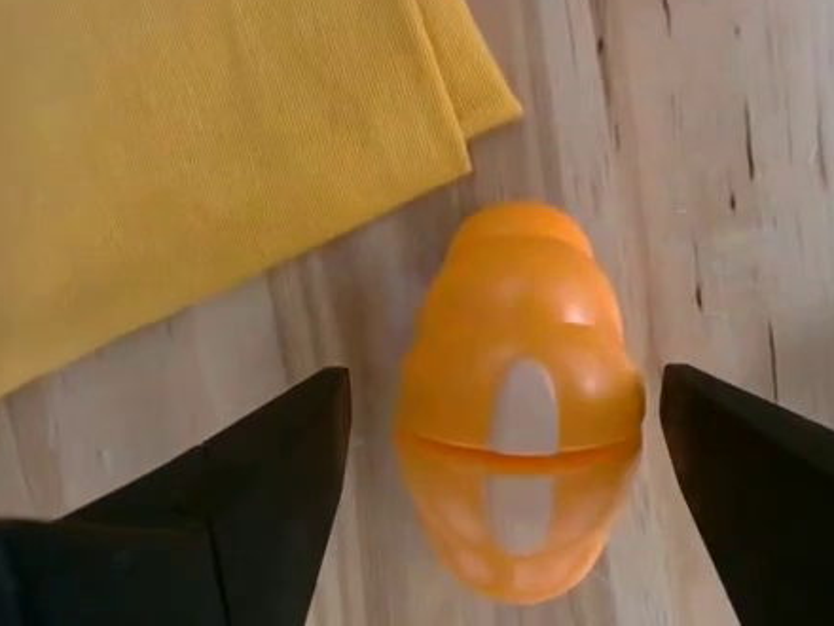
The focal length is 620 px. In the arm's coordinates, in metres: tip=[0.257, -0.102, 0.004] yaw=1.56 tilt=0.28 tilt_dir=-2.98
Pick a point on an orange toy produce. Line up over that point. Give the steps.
Orange toy produce: at (522, 408)
Where the gripper would land: (515, 390)
Error right in the image ≈ 0.000 m
Error up in the image ≈ 0.001 m
Image right, in the arm's axes = (cos(yaw), sin(yaw)) = (cos(1.56), sin(1.56)) = (0.011, 1.000)
Image up, in the arm's axes = (-sin(yaw), cos(yaw)) = (-1.000, 0.011)
Move = error right × image right + error up × image up = 0.000 × (0.011, 1.000) + 0.001 × (-1.000, 0.011) = (-0.001, 0.000) m
Goal = tip + move = (0.257, -0.102) + (-0.001, 0.000) = (0.256, -0.102) m
Distance to move = √((-0.001)² + 0.000²) = 0.001 m
Lined up already (within 0.02 m)? 0.001 < 0.02, so yes
